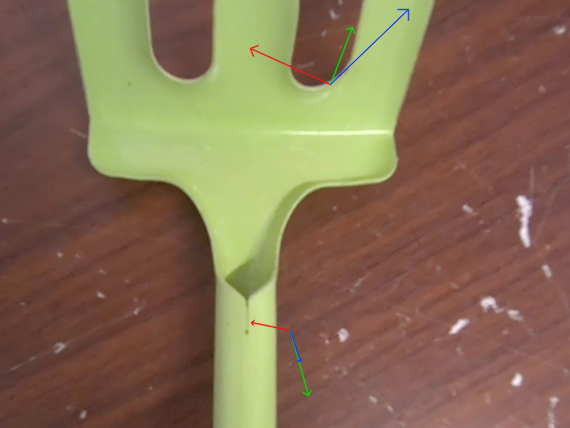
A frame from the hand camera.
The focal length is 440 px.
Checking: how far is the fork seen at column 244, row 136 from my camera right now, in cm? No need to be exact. 11cm
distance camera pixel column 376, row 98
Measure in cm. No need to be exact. 11cm
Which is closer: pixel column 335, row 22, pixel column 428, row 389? Pixel column 428, row 389
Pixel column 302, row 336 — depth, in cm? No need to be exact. 11cm
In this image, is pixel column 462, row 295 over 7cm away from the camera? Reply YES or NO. YES
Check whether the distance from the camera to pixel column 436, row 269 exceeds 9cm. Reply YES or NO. YES
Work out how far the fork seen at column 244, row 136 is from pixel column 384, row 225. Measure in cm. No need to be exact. 4cm
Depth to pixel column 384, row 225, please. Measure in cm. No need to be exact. 12cm
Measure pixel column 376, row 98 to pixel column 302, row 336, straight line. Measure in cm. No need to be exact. 5cm
